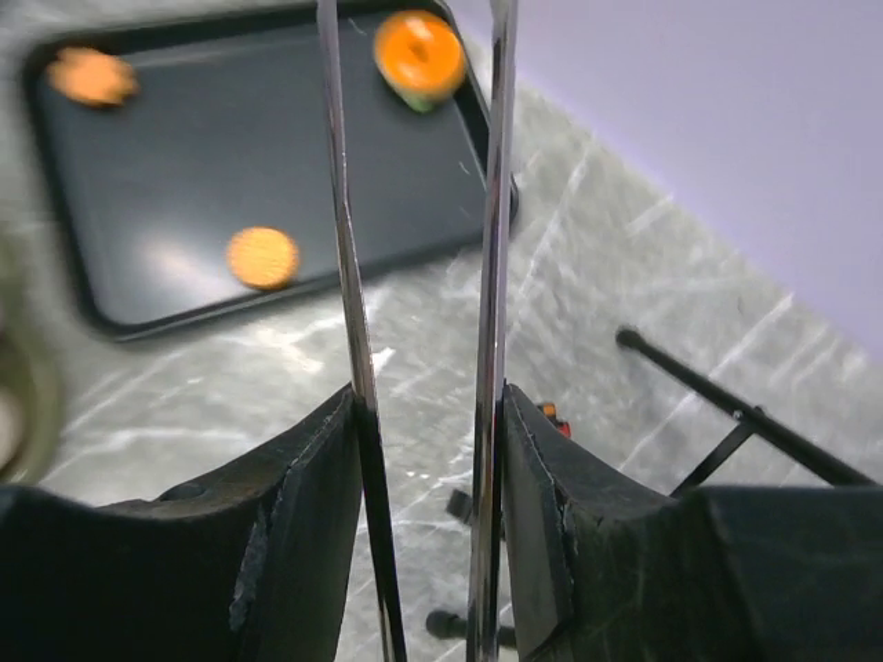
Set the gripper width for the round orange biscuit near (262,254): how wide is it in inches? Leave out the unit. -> 2.0
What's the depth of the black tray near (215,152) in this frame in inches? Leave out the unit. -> 16.8
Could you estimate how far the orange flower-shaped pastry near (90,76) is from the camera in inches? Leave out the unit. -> 15.9
